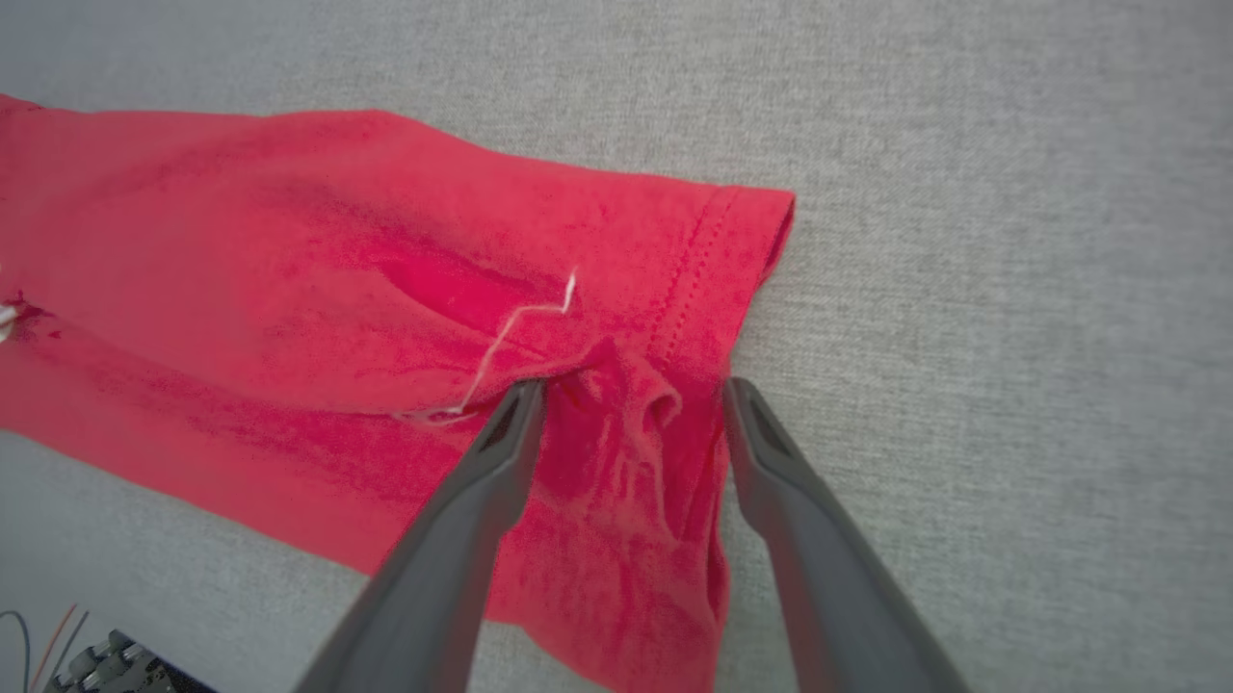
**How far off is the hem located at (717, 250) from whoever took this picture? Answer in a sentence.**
The hem located at (717, 250) has a depth from the camera of 10.6 cm.

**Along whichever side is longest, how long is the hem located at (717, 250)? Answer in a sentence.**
At full length, the hem located at (717, 250) measures close to 4.5 cm.

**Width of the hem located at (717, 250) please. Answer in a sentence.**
A grasp on the hem located at (717, 250) requires a jaw opening of about 1.7 cm.

